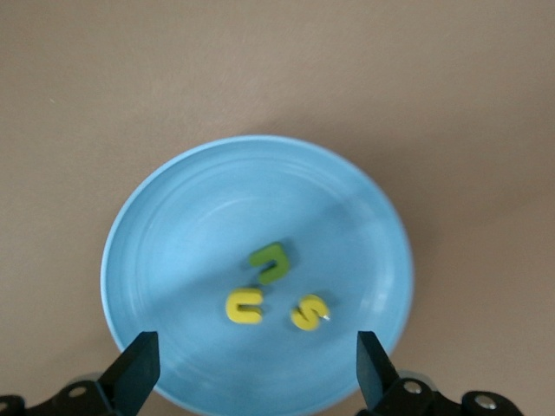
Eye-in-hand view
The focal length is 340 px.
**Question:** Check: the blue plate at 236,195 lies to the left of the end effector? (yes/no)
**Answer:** yes

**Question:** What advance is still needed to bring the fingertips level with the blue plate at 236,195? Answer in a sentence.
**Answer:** In the gripper's forward direction, the gap from the tips to the blue plate at 236,195 measures 0.063 meters.

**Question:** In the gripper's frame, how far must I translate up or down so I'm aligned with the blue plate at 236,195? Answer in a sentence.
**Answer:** The TCP, moving up or down in the tool frame to center on the blue plate at 236,195, needs to go 0.068 meters up.

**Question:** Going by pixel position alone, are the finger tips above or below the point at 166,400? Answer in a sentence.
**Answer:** In the image, the finger tips are above the point at 166,400.

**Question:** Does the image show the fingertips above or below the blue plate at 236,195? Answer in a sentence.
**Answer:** The fingertips appear below the blue plate at 236,195 in the image.

